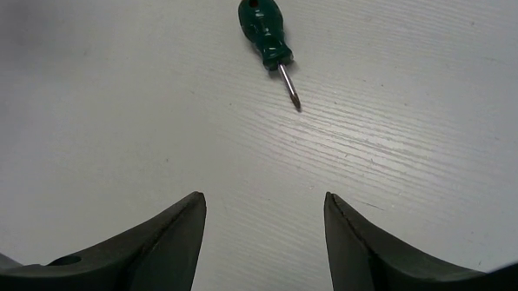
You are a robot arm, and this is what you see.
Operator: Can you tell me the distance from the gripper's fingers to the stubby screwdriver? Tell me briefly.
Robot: The stubby screwdriver is located 169 mm from the end effector's fingertips.
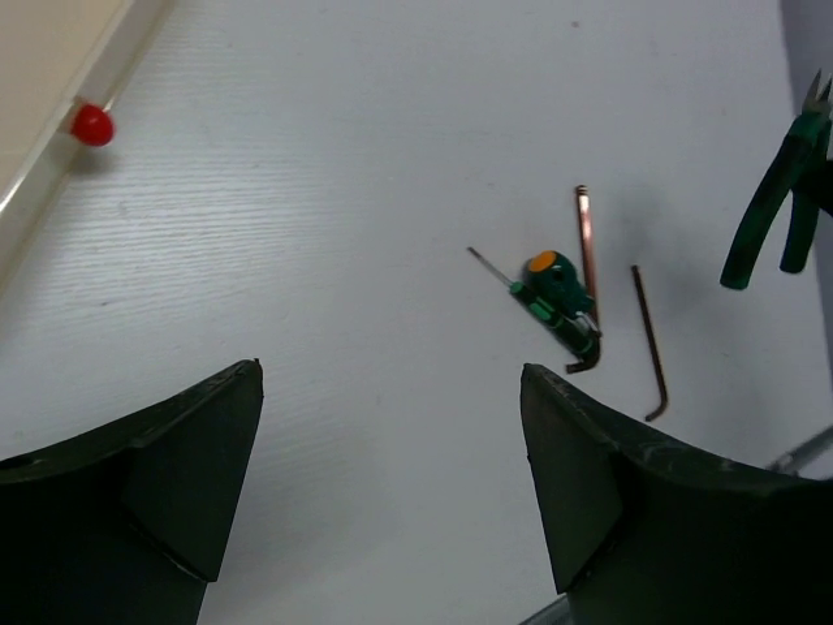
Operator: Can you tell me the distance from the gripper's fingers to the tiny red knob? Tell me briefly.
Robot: The tiny red knob is located 193 mm from the end effector's fingertips.
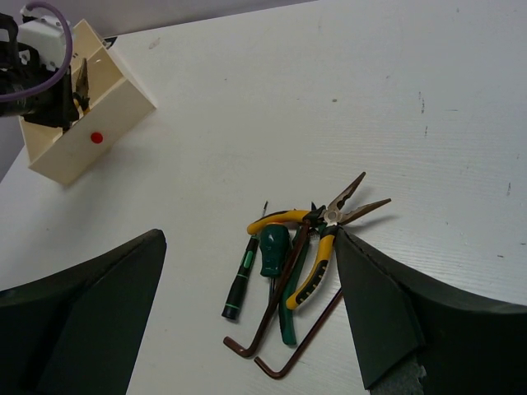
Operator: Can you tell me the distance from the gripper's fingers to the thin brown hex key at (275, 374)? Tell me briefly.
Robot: The thin brown hex key at (275, 374) is located 227 mm from the end effector's fingertips.
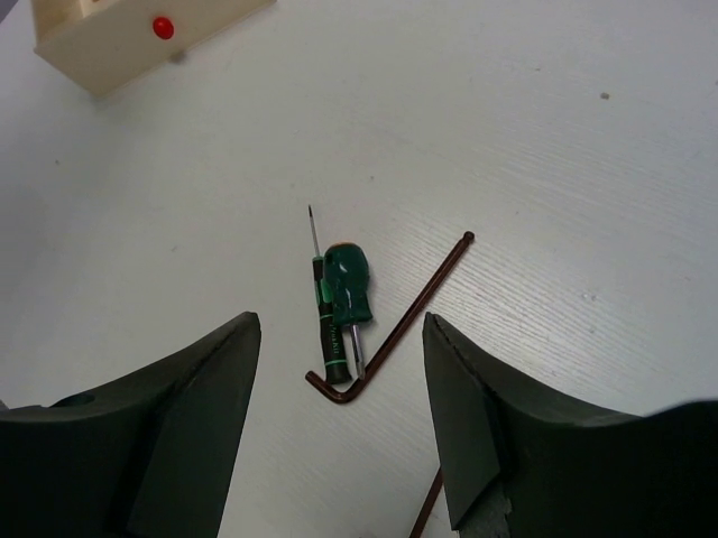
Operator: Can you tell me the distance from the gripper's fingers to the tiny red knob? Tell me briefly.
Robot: The tiny red knob is located 424 mm from the end effector's fingertips.
